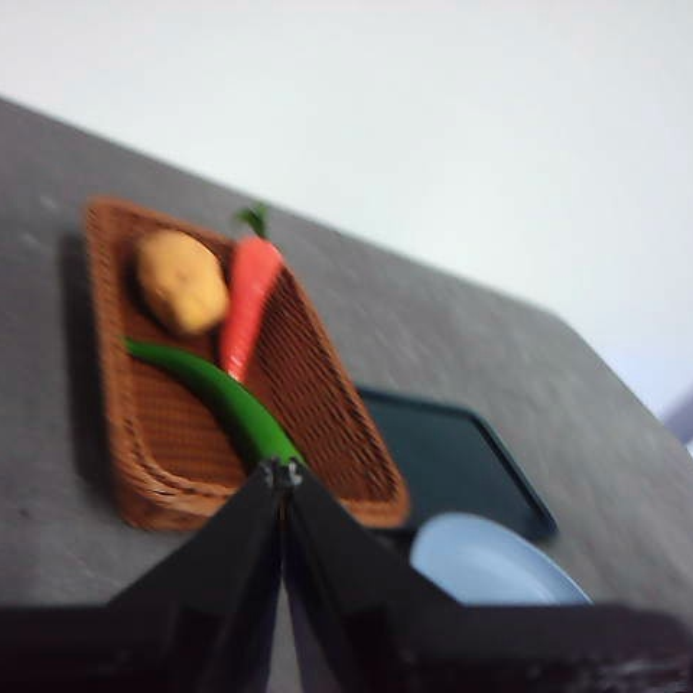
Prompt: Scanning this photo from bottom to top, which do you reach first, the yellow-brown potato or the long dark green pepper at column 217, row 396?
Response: the long dark green pepper

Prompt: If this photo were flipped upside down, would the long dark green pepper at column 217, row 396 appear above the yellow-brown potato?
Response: yes

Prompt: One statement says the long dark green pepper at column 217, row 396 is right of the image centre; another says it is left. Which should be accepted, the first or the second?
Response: the second

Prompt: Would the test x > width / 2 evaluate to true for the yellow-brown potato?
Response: no

